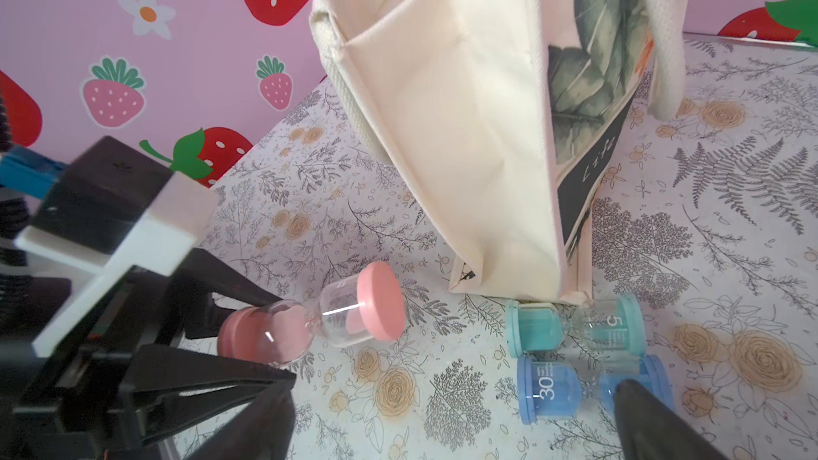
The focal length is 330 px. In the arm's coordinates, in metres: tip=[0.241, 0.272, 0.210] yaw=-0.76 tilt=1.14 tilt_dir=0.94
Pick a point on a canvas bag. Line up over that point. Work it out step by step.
Canvas bag: pixel (484, 42)
Spot straight below the gripper: (525, 456)
Offset right in the picture ≈ 0.023 m (as if seen from straight overhead; perspective puts the point's pixel left of the landing spot)
Offset up in the picture ≈ 0.135 m
Picture right, in the arm's axes = (cos(yaw), sin(yaw)) = (cos(-0.76), sin(-0.76)) = (0.725, -0.689)
Picture up, in the arm's axes = (-sin(yaw), cos(yaw)) = (0.689, 0.725)
Move = offset right × picture right + offset up × picture up = 0.023 × (0.725, -0.689) + 0.135 × (0.689, 0.725) = (0.110, 0.082) m
Goal = tip + move = (0.241, 0.272) + (0.110, 0.082) = (0.351, 0.354) m
Length of the move = √(0.110² + 0.082²) = 0.137 m
Lined up to begin with (within 0.02 m)? 0.137 ≥ 0.02, so no
